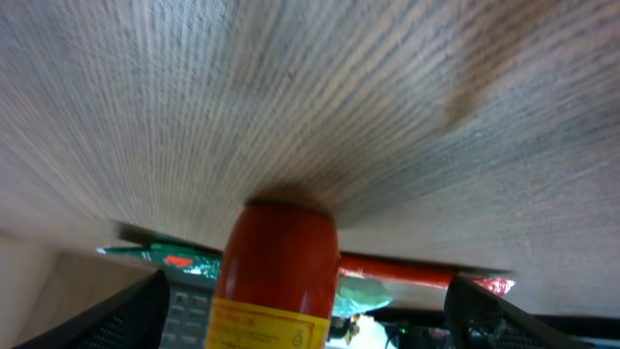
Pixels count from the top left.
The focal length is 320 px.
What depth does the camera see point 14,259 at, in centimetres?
64.7 centimetres

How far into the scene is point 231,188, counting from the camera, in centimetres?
15.4 centimetres

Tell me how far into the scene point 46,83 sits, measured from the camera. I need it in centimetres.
9.7 centimetres

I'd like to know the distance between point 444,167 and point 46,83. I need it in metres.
0.128 metres

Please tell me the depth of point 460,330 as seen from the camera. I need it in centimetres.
8.7 centimetres

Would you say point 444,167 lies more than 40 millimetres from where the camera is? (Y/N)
Y

